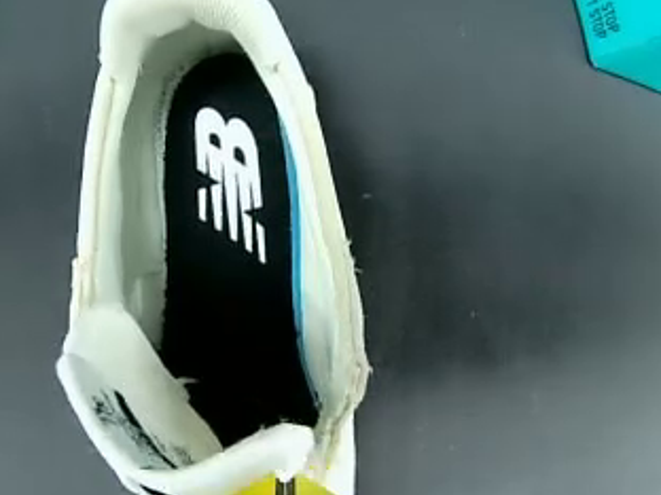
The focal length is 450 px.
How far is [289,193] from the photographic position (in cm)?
15.7

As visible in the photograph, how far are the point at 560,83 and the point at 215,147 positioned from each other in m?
0.214

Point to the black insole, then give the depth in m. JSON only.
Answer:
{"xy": [227, 195], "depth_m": 0.166}

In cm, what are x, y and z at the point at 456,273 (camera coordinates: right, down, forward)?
(6.7, 1.3, 23.0)

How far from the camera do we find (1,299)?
18.5 cm

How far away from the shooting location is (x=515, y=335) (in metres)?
0.239

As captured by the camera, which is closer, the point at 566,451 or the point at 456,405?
the point at 456,405

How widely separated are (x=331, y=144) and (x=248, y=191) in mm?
67

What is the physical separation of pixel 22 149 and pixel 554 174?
0.293m

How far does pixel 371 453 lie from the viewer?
0.225 metres

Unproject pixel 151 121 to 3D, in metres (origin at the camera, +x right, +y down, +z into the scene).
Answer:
(-0.067, -0.050, 0.156)

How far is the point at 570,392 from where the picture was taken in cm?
25.1

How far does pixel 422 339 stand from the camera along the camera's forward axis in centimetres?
22.8

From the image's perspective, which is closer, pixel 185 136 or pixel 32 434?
pixel 185 136

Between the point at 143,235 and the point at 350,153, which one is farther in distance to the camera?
the point at 350,153

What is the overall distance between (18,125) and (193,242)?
0.124 meters

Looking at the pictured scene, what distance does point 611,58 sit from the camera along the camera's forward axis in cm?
23.1

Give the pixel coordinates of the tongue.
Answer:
(136,426)

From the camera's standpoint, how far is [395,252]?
0.732 feet
